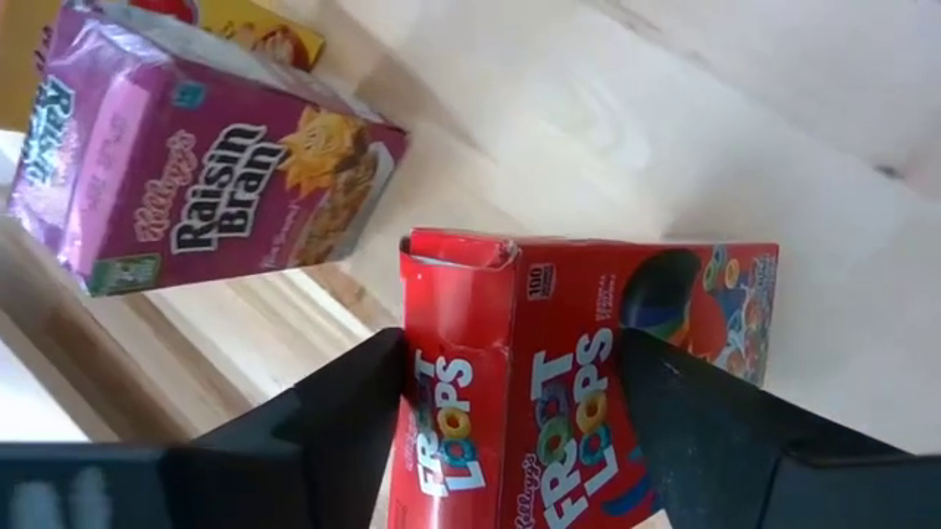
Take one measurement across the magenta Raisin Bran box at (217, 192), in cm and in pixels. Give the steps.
Real size ≈ 12.9 cm
Edges: (33, 114), (352, 249)
Size in the image = √((352 - 33)² + (249 - 114)²) = 346 px
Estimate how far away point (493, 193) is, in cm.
21.4
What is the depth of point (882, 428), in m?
0.17
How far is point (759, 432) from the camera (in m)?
0.06
